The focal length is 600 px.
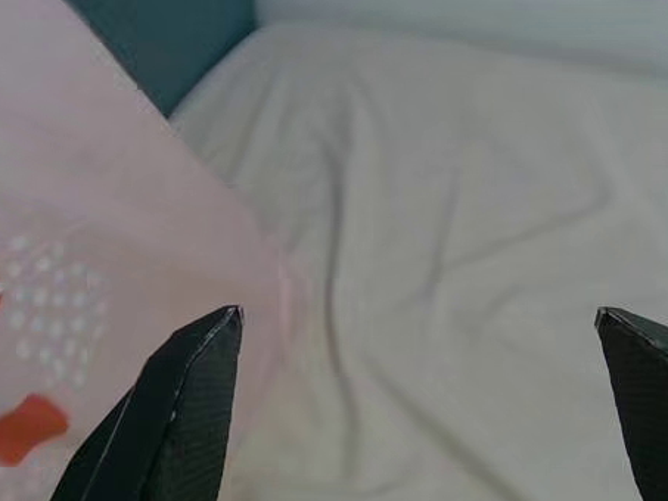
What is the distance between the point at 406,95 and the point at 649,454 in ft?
2.453

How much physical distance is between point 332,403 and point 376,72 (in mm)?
516

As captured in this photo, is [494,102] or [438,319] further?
[494,102]

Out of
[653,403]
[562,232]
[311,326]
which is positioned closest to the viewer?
[653,403]

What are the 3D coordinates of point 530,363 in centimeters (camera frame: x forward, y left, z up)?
(50.4, -16.9, -9.7)

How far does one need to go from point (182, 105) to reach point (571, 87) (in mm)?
525

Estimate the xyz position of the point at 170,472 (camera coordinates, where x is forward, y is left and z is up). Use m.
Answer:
(0.077, 0.021, -0.028)

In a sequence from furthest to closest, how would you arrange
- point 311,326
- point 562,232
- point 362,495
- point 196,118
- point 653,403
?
point 196,118 → point 562,232 → point 311,326 → point 362,495 → point 653,403

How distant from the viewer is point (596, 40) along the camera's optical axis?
0.831 metres

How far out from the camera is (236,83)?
2.657ft

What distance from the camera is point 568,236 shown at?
60.6cm

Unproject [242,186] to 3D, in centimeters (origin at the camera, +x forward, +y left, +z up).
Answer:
(65.4, 9.8, 6.9)

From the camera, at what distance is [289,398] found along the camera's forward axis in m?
0.463

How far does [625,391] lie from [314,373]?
1.289 feet

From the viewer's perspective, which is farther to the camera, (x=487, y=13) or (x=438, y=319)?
(x=487, y=13)

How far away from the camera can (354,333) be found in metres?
0.504

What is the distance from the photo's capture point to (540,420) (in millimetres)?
468

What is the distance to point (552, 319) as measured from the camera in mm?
536

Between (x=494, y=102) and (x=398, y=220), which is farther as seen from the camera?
(x=494, y=102)

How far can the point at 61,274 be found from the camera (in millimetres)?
276

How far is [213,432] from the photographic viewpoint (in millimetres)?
93

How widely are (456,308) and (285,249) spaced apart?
0.571 ft

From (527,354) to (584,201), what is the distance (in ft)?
0.747
